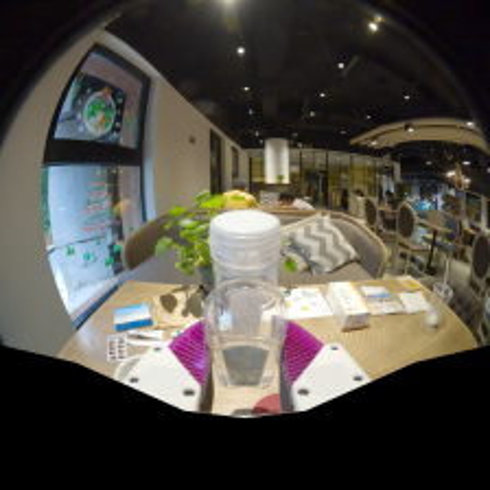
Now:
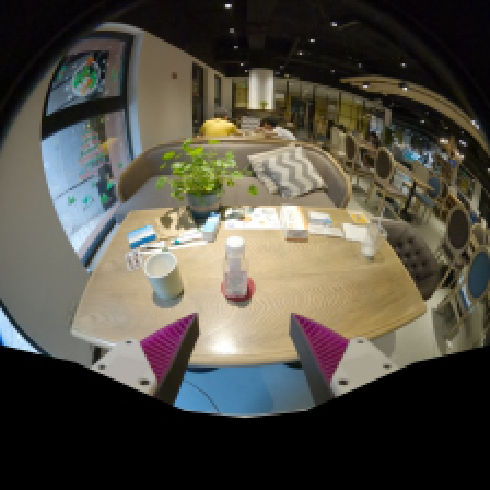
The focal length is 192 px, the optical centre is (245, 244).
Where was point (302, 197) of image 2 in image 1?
[336, 273]
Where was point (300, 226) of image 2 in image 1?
[361, 308]
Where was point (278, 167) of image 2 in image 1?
[307, 240]
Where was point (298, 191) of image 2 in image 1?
[331, 266]
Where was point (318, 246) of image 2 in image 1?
[383, 330]
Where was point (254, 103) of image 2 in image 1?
[271, 177]
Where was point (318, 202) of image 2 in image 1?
[353, 275]
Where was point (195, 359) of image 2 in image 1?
out of view
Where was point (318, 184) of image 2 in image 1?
[350, 255]
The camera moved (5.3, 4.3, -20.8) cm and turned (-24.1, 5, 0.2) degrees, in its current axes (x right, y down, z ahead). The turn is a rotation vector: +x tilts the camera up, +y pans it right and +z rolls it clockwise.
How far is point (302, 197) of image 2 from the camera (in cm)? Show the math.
In image 1: (336, 273)
Lens distortion: too large to triangulate
Depth by eye ≈ 134.2 cm
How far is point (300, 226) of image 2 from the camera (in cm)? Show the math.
In image 1: (361, 308)
Lens distortion: too large to triangulate
Depth by eye ≈ 63.0 cm
